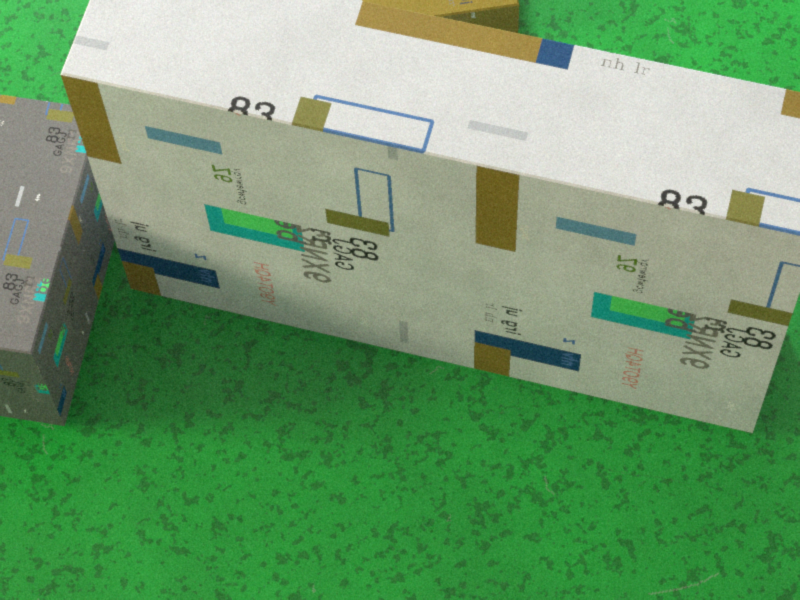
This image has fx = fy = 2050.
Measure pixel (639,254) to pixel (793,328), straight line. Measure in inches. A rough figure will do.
7 in

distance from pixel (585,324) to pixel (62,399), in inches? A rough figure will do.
9 in

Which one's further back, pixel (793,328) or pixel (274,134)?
pixel (793,328)

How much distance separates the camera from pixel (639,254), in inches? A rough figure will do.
31 in

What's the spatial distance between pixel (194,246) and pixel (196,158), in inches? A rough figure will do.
3 in

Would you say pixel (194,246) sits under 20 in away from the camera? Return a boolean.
false

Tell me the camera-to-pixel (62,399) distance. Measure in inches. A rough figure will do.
36 in

